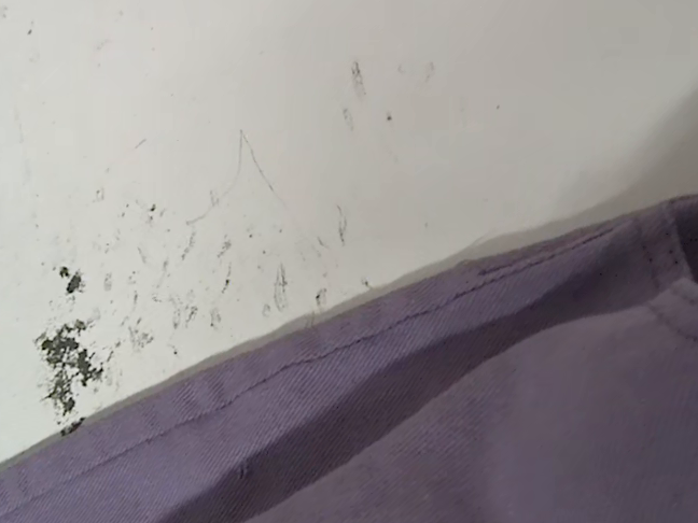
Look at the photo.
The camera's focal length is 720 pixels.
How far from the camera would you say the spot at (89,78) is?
11.8 inches
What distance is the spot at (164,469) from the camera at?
8.9 inches
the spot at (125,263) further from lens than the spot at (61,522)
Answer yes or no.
Yes
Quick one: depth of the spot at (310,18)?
10.7 inches
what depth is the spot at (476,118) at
9.5 inches
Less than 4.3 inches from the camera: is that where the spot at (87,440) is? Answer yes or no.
No
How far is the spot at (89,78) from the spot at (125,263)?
3.1 inches
